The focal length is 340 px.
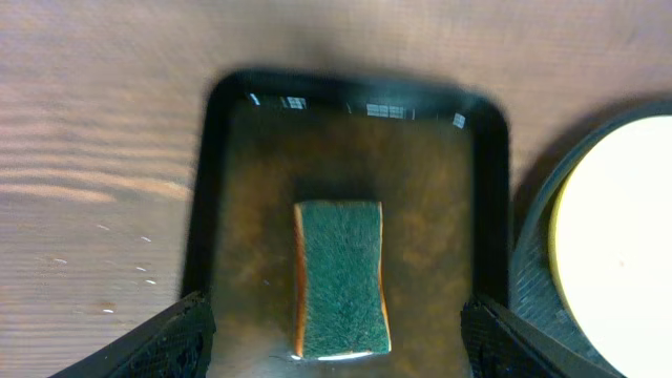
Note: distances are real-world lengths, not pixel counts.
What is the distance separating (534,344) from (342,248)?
13.8 centimetres

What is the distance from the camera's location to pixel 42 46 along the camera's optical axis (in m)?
0.234

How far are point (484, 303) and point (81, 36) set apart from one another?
29.9 centimetres

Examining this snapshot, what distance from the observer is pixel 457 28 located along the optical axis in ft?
0.872

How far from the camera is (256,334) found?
213 mm

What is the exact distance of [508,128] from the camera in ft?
0.680

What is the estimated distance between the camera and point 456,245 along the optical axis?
9.18 inches

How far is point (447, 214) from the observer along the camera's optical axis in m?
0.236

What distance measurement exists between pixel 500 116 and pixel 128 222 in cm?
24.5

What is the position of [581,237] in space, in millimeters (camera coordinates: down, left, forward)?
(34, -169, 236)

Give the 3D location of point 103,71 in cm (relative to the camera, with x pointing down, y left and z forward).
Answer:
(-8.2, 16.4, 23.5)

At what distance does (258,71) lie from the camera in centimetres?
20.1

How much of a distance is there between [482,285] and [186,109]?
23.1 cm

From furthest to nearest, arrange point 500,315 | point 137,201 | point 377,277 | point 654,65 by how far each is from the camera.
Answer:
point 654,65 → point 137,201 → point 377,277 → point 500,315

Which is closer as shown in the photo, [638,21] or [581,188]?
[581,188]

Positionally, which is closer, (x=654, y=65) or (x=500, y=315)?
(x=500, y=315)

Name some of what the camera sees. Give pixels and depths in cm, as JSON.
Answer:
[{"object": "sponge", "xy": [339, 278], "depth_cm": 19.7}, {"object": "small tray", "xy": [485, 200], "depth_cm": 22.7}]

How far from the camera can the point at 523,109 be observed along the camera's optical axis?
260mm
